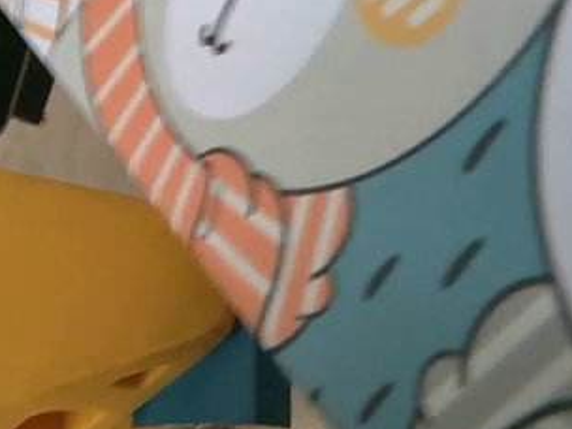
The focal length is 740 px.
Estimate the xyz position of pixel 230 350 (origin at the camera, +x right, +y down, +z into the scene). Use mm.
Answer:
(-7, 17, 90)

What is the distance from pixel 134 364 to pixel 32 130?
23.3 centimetres

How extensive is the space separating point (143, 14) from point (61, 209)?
1.09 inches

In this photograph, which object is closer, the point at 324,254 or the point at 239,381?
the point at 324,254

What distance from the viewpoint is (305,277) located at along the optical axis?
0.190 ft

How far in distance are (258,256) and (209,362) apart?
0.034 meters

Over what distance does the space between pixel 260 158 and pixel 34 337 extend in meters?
0.038

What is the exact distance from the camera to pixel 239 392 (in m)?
0.089

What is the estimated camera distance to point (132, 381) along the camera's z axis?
89mm

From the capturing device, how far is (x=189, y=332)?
0.086 meters

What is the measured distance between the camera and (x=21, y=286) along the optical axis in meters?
0.084

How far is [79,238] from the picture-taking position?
0.087 metres

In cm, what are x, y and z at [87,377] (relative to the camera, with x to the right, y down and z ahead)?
(-2.3, 1.9, 8.2)

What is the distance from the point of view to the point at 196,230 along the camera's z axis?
64mm

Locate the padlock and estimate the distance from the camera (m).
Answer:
[239,381], 0.089 m

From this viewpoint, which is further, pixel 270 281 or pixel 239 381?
pixel 239 381

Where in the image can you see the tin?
[452,190]

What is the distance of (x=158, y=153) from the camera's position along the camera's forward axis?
0.068 m
